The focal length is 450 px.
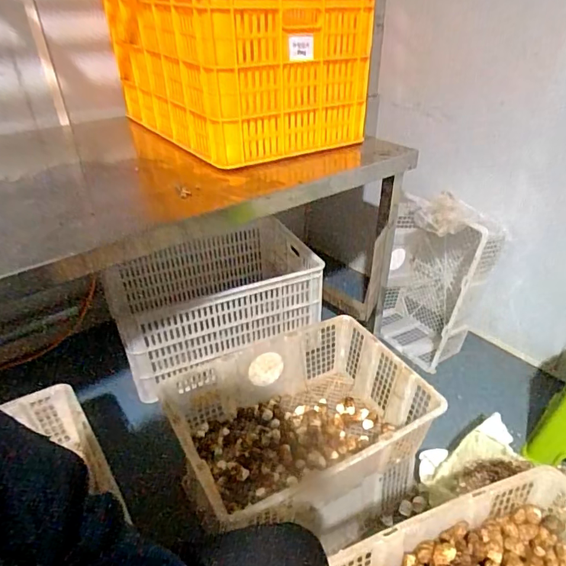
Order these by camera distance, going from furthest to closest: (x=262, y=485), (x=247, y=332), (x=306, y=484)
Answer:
(x=247, y=332) > (x=262, y=485) > (x=306, y=484)

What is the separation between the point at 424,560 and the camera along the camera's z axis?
1.993ft

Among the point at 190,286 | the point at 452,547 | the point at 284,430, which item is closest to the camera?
the point at 452,547

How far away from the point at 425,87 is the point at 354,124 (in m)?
0.446

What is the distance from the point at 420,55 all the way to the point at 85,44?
0.891 meters

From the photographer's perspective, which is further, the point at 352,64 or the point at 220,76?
the point at 352,64

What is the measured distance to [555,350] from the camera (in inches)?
51.05

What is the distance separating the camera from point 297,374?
1.055m

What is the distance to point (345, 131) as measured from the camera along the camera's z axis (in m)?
1.092

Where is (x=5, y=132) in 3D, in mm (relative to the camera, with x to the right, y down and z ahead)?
(-634, -334, 1145)

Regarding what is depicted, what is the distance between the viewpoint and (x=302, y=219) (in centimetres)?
179.7

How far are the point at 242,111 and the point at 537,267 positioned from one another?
100.3 centimetres

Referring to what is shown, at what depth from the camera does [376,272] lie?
1512mm

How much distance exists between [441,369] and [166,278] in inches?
36.77

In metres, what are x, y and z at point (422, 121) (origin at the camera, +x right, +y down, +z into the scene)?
(0.430, -0.479, 1.407)

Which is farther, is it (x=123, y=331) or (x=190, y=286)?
(x=190, y=286)

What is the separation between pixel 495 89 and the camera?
4.281 ft

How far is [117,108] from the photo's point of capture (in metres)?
1.269

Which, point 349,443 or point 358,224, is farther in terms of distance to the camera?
point 358,224

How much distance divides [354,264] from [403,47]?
2.508ft

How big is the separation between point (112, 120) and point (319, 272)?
0.674 meters

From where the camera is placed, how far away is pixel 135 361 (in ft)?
3.967

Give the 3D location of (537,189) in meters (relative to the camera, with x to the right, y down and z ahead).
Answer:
(0.756, -0.267, 1.317)
